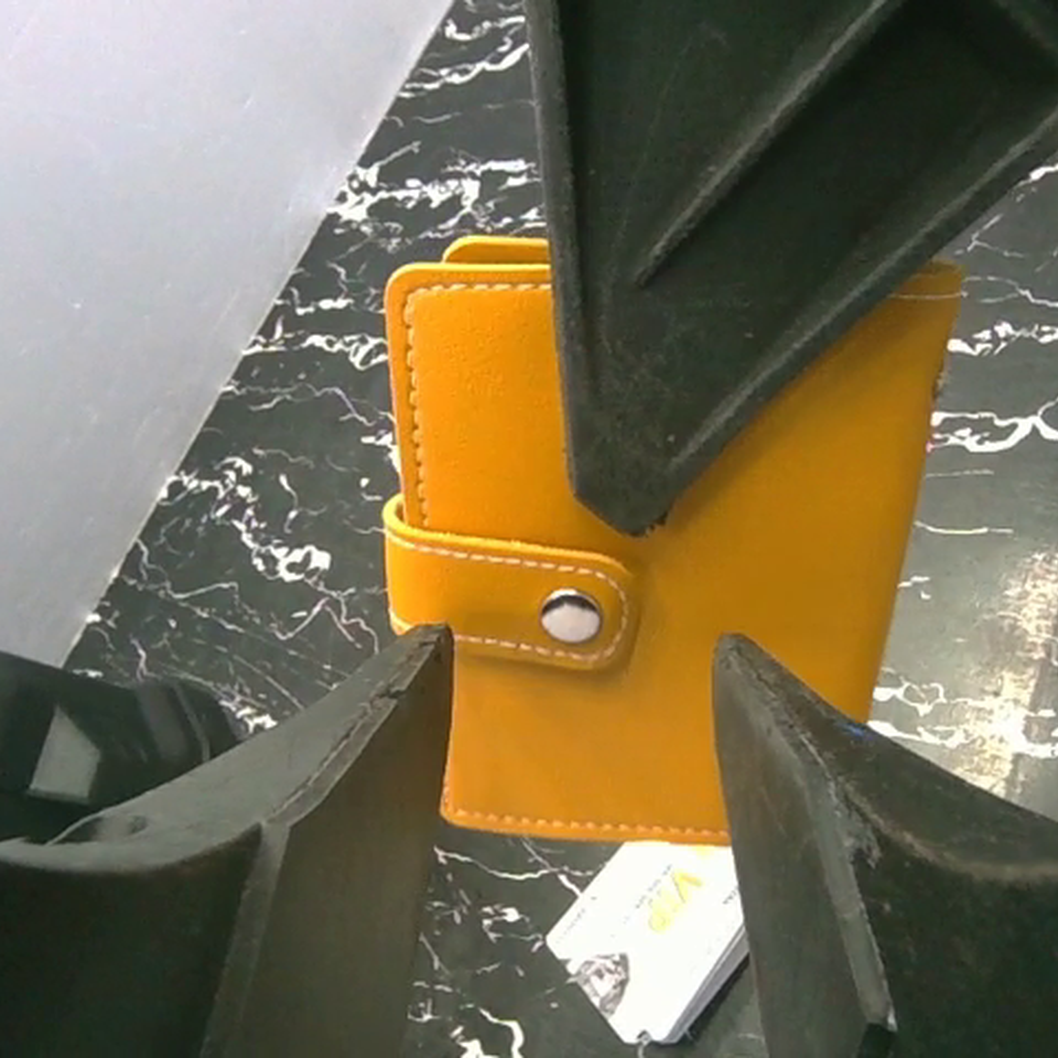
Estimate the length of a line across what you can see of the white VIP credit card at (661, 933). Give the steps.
Physical size: about 6.3 cm
Edges: (595, 880), (722, 982)
Size in the image = sqrt((722 - 595)^2 + (982 - 880)^2) = 163 px
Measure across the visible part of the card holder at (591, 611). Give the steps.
Physical size: about 7.9 cm
Edges: (385, 529), (900, 560)
Size in the image = sqrt((900 - 385)^2 + (560 - 529)^2) = 516 px
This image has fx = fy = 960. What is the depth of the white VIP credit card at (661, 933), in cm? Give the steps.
Distance = focal length * physical size / size in the image = 960 * 6.3 / 163 = 37.1 cm
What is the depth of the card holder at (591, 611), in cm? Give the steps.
Distance = focal length * physical size / size in the image = 960 * 7.9 / 516 = 14.7 cm
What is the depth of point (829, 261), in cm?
11.7
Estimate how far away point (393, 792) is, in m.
0.105
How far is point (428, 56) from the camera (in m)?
0.807
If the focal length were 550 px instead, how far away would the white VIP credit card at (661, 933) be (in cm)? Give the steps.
Distance = focal length * physical size / size in the image = 550 * 6.3 / 163 = 21.3 cm
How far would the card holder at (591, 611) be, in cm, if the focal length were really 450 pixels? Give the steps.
Distance = focal length * physical size / size in the image = 450 * 7.9 / 516 = 6.9 cm
